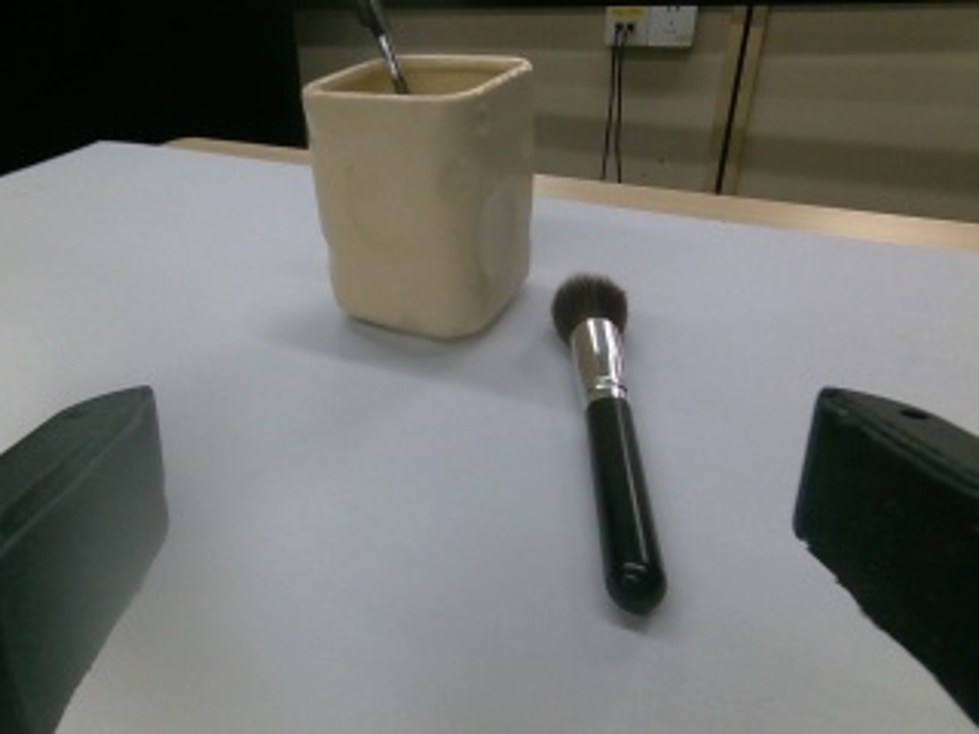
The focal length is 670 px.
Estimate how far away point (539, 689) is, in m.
0.168
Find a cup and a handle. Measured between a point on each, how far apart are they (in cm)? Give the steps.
Cup: pixel (420, 154), depth ≈ 25.2 cm
Handle: pixel (628, 539), depth ≈ 18.6 cm
Difference across the image ≈ 14.2 cm
Depth difference = 25.2 - 18.6 = 6.6 cm
Distance = √(difference across the image² + depth difference²) = √(14.2² + 6.6²) = 15.7 cm
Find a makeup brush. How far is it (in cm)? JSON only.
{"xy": [588, 310], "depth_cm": 28.2}
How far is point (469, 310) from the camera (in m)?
0.291
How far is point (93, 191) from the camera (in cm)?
53.7
